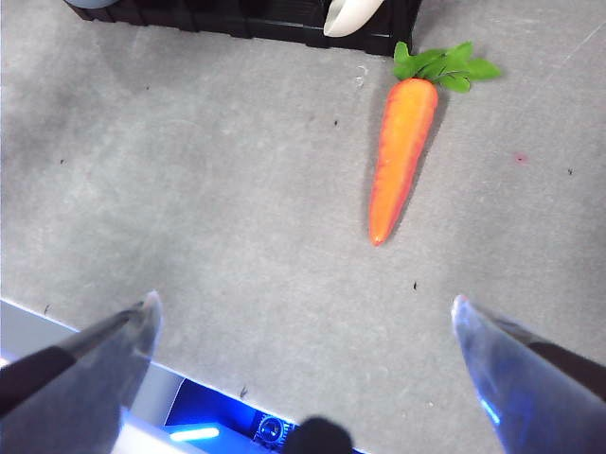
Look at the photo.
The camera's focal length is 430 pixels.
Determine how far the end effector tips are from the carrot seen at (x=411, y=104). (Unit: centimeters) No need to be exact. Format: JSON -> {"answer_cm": 26}
